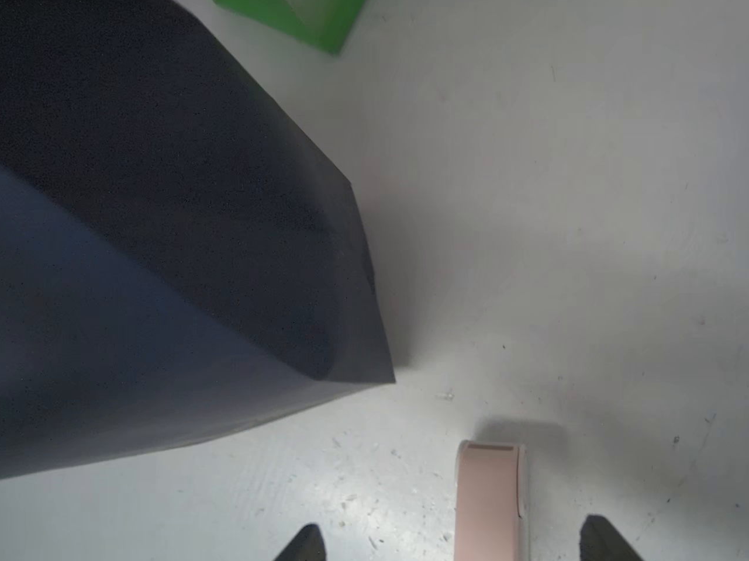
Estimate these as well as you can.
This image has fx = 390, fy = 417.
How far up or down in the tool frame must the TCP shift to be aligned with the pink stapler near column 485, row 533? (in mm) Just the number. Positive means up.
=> -43
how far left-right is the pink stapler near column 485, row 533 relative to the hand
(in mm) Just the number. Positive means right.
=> 19
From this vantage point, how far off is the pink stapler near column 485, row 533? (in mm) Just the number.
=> 145
